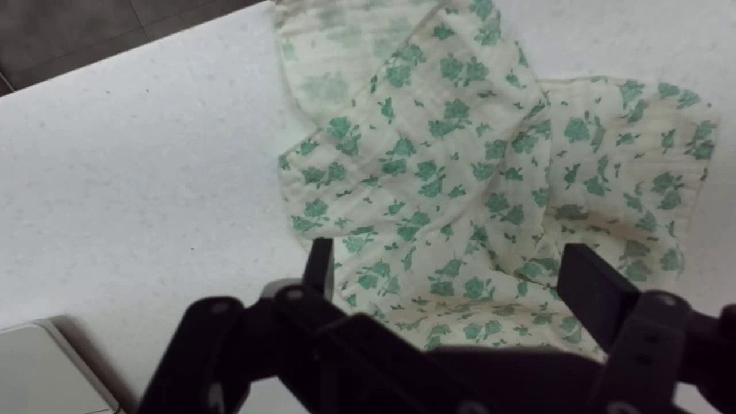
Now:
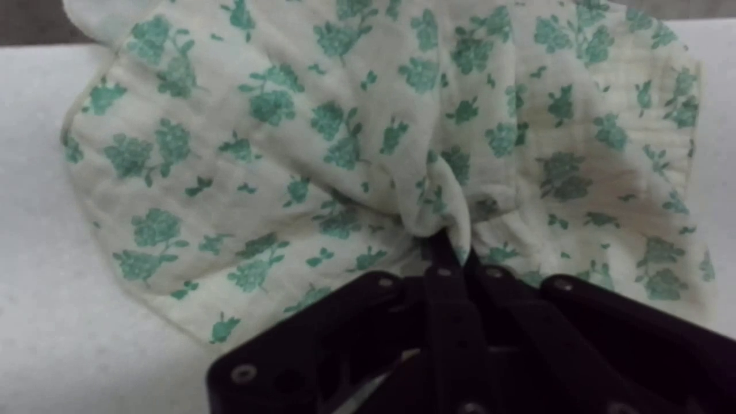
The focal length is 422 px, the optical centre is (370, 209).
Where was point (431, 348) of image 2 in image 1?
on the gripper
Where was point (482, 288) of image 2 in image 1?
on the gripper
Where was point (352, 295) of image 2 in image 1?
on the gripper
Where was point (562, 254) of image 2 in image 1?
out of view
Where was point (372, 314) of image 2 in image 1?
on the gripper
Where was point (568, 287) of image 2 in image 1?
on the gripper
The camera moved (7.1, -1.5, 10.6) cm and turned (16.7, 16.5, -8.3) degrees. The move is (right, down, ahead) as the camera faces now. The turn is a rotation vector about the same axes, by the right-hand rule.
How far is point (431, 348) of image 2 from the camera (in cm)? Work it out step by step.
Same point in image 1: it moves with the camera, so can't triangulate
Estimated depth ≈ 8.7 cm
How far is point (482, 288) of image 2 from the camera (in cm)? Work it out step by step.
Same point in image 1: it moves with the camera, so can't triangulate
Estimated depth ≈ 12.1 cm
